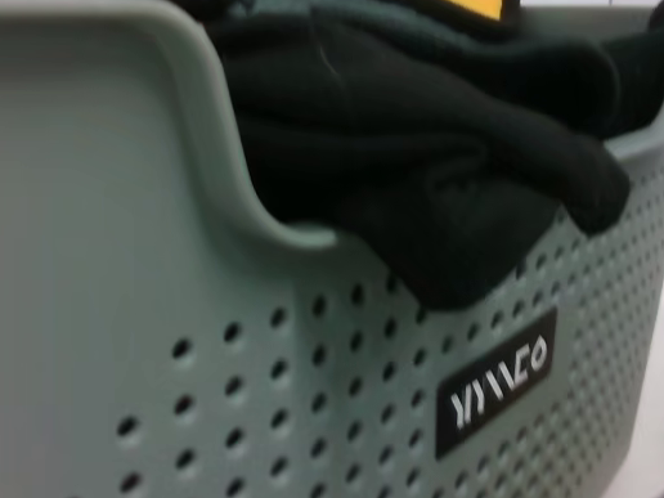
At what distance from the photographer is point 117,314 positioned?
0.506 ft

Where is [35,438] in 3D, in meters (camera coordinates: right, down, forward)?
(-0.056, 0.036, 0.148)

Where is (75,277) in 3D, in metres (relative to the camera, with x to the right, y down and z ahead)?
(-0.048, 0.005, 0.146)

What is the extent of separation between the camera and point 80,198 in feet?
0.470

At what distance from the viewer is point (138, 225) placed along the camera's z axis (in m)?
0.153

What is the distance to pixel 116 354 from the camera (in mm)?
156

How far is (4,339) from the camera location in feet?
0.457

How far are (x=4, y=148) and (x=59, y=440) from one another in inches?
2.28

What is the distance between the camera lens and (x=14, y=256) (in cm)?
13.7

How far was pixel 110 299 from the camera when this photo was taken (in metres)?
0.152

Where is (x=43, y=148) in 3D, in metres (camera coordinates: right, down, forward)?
(-0.050, -0.018, 0.137)

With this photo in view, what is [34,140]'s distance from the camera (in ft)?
0.444

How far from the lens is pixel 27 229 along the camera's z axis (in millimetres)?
138
